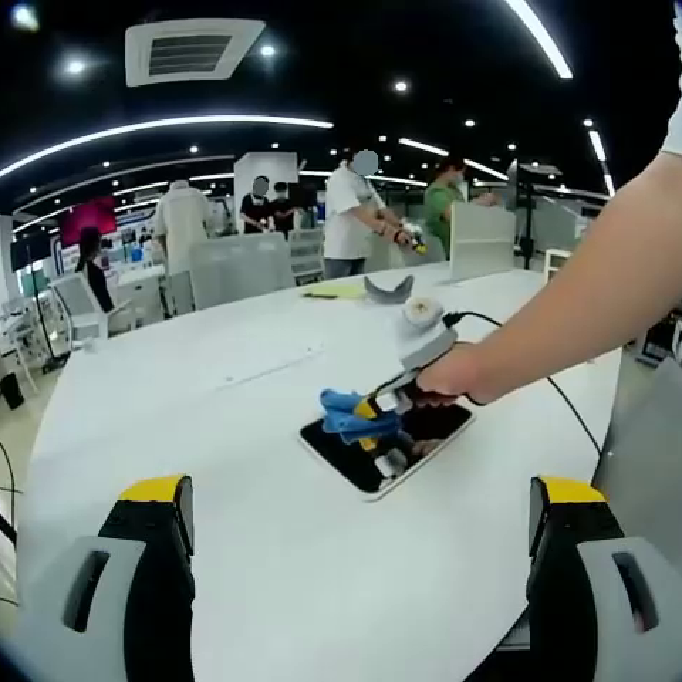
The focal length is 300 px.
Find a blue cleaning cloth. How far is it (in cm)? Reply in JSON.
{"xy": [338, 404], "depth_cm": 45.1}
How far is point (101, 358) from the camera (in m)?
0.677
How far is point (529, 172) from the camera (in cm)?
496.9
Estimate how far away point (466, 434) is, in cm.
41.8
